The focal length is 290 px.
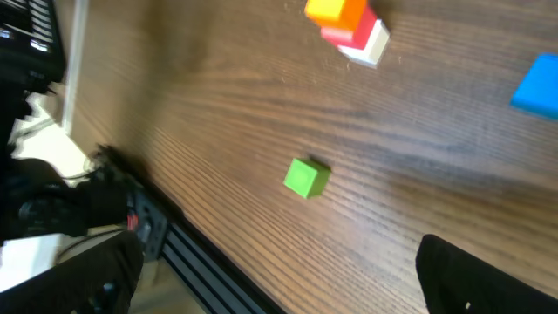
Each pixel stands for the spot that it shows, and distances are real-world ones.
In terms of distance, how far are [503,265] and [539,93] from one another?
0.11m

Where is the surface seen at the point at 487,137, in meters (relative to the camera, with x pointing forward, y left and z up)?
(0.188, -0.139, 0.015)

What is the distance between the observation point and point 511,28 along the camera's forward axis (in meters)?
0.18

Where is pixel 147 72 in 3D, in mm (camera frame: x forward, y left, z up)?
(440, 201, 135)

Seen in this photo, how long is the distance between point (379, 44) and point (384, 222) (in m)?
0.14

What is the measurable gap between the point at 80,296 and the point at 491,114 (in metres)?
0.23

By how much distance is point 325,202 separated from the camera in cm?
25.6

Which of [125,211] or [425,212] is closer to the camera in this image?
[425,212]

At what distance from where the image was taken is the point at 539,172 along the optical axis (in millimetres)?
173

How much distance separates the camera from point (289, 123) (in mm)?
281

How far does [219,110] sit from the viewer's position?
0.34 m

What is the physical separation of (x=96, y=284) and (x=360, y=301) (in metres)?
0.21

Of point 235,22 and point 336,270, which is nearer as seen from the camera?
point 336,270

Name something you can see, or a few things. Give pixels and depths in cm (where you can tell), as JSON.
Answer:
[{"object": "red cube", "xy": [343, 32], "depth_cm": 18.9}, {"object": "orange cube", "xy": [336, 9]}, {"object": "white cube", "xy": [373, 45], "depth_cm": 21.3}]

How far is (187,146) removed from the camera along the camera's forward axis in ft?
1.24

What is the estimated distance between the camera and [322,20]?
18.3 centimetres

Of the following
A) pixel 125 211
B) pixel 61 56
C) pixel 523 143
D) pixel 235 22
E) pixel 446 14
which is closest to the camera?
pixel 523 143

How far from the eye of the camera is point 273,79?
295mm
